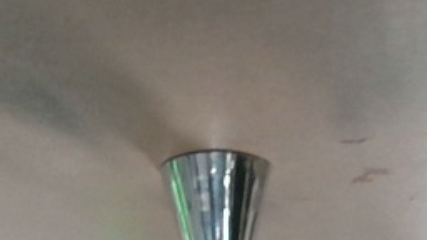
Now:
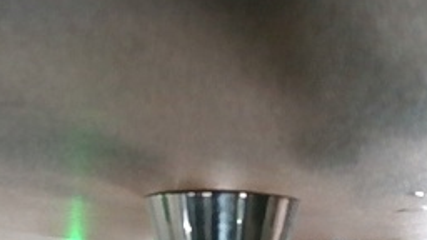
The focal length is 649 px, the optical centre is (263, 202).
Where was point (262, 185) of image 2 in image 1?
[237, 141]
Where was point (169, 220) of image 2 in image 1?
[175, 178]
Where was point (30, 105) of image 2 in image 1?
[82, 38]
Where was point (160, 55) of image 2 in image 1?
out of view
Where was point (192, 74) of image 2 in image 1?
out of view
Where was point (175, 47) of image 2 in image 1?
out of view
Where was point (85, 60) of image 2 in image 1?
out of view
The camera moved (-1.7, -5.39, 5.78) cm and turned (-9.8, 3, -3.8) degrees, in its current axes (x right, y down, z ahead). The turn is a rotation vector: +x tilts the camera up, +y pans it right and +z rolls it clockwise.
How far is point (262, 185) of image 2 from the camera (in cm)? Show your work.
Match in image 1: (237, 141)
Lens distortion: small
Corrected for the turn = (237, 141) rotated by (9.8, -3, 3.8) degrees = (209, 23)
Disparity in y = 23 - 185 = -162 px
Pixels from centre = 23 - 202 = -179 px
Depth = (focal length × move down - pixels from centre × move ahead) / disparity = (649 × (-5.39) - (-179) × 5.78) / (-162) = (-3498.11 - (-1034.62)) / (-162) = -2463.49 / (-162) = 15.2 cm
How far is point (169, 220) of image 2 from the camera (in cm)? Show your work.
Match in image 1: (175, 178)
Lens distortion: small
Corrected for the turn = (175, 178) rotated by (9.8, -3, 3.8) degrees = (143, 57)
Disparity in y = 57 - 220 = -163 px
Pixels from centre = 57 - 202 = -145 px
Depth = (focal length × move down - pixels from centre × move ahead) / disparity = (649 × (-5.39) - (-145) × 5.78) / (-163) = (-3498.11 - (-838.1)) / (-163) = -2660.01 / (-163) = 16.3 cm
